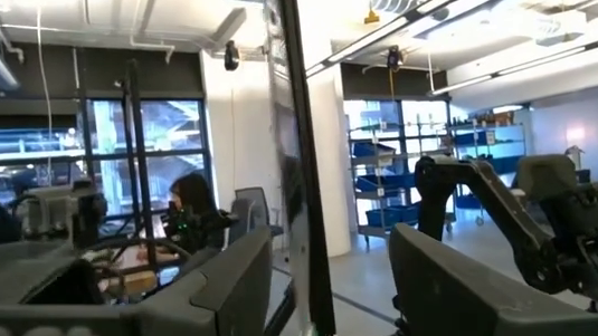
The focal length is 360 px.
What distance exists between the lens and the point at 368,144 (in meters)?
4.588

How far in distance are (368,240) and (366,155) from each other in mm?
1061

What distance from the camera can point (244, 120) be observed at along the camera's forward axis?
4088mm

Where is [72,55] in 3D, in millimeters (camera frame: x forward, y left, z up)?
(3626, 2270, 1128)

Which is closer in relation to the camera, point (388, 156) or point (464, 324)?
point (464, 324)

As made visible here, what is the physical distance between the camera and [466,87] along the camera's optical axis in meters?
4.978

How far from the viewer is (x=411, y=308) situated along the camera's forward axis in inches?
3.49

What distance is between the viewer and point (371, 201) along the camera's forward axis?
14.669 feet

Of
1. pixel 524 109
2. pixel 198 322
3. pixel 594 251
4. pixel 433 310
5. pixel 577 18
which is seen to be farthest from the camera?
pixel 524 109

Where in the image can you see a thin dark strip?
[302,164]

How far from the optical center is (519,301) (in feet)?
0.199

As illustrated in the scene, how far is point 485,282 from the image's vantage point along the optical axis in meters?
0.068

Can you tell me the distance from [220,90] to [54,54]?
1.635 metres

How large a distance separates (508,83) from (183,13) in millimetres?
3955

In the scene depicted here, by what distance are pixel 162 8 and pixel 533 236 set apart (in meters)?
3.578

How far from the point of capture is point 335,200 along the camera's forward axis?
4108 mm

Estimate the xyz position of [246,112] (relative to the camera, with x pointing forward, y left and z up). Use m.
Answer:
(4.106, 0.593, 0.628)

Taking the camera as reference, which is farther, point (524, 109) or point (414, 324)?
point (524, 109)
